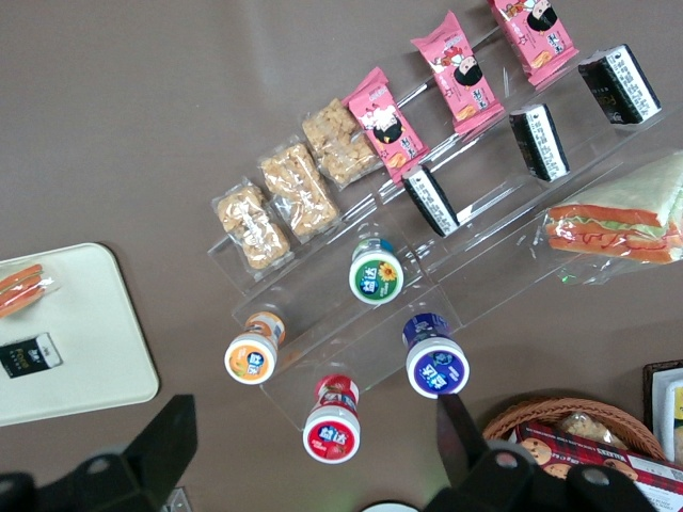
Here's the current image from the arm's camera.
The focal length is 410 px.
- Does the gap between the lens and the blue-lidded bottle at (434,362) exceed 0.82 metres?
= No
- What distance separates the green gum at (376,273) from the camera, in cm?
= 41.5
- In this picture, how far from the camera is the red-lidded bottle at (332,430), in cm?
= 38.8
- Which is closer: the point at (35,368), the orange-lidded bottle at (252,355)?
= orange-lidded bottle at (252,355)
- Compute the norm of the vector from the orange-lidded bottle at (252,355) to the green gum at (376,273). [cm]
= 16.1
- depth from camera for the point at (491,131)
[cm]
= 53.4
